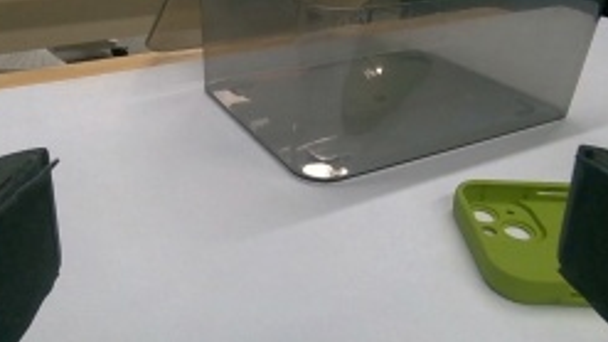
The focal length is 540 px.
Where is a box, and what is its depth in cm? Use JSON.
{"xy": [395, 52], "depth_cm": 27.6}
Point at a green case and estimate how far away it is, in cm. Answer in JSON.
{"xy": [508, 210], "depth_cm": 27.4}
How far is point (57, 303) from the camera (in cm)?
21.6
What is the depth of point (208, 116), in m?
0.372
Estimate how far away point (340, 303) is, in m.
0.218
